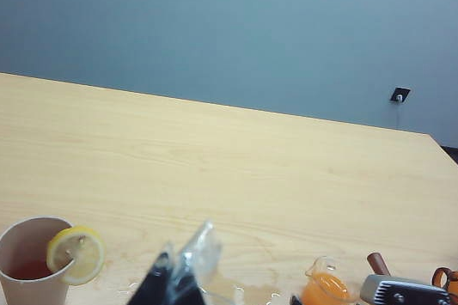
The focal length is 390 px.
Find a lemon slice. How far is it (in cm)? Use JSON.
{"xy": [79, 244], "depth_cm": 36.9}
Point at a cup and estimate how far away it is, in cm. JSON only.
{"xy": [35, 291], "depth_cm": 34.9}
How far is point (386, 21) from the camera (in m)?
1.909
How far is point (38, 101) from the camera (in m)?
0.720
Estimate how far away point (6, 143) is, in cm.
61.1
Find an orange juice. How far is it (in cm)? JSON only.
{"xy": [326, 296], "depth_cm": 45.1}
